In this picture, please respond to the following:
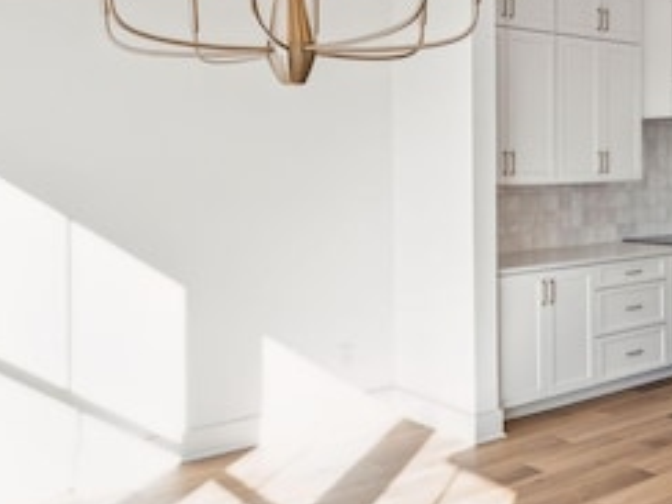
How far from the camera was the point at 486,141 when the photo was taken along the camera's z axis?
4304 millimetres

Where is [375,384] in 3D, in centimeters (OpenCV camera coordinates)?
(22, 69, 475)

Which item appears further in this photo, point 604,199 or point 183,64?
point 604,199

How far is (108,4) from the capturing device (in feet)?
6.79

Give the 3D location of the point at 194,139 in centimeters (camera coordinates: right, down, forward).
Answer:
(-64, -52, 409)

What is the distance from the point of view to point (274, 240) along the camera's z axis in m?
4.36

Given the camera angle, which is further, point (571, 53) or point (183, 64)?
point (571, 53)

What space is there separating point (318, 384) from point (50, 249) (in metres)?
1.50

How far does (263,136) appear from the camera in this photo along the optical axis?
14.0 ft

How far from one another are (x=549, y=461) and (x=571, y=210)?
6.73 ft

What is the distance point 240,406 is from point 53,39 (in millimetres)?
1861

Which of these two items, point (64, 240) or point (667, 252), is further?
point (667, 252)

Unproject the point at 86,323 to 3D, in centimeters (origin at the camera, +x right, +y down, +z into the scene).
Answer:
(-104, 29, 386)

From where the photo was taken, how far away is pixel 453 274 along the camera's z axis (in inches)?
174

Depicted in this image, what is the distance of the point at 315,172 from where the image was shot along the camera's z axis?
4464 mm

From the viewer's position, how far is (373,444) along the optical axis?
173 inches

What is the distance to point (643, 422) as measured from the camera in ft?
15.2

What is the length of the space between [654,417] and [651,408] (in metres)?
0.16

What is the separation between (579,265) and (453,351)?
96cm

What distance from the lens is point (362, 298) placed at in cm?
467

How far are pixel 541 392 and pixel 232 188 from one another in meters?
1.98
